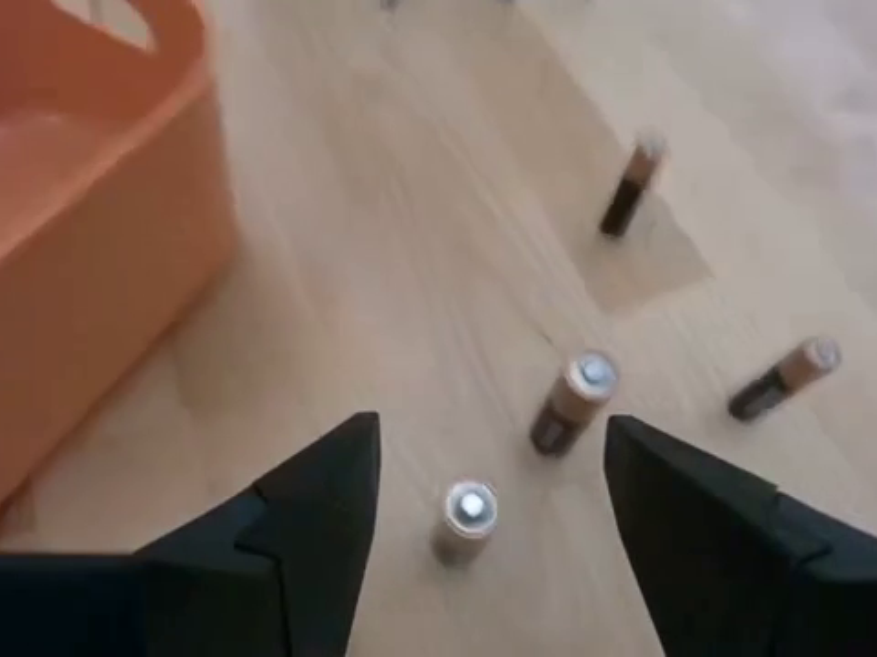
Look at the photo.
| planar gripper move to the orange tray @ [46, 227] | 3.7 inches left / 1.3 inches up |
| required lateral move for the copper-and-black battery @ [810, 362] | right |
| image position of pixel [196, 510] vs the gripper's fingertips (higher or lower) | lower |
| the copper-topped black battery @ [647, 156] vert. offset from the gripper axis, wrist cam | 1.7 inches up |
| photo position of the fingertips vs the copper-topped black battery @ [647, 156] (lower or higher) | lower |
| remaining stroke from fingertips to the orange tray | 1.2 inches |
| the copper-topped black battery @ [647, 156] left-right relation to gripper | right |
